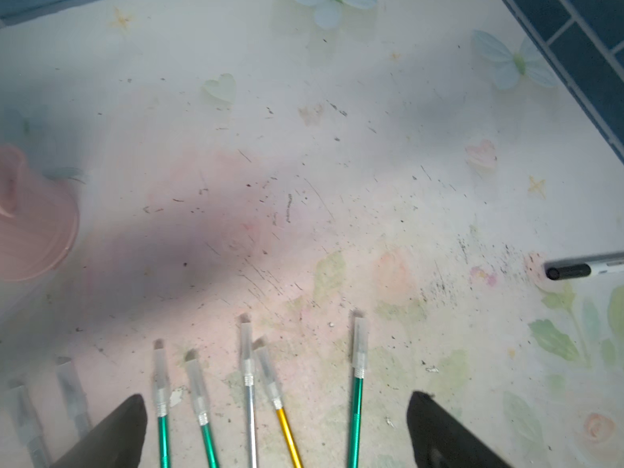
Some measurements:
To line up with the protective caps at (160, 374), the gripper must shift left.
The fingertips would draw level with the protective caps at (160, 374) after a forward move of 9 cm.
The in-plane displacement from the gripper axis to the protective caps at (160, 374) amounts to 9 cm to the left and 10 cm down.
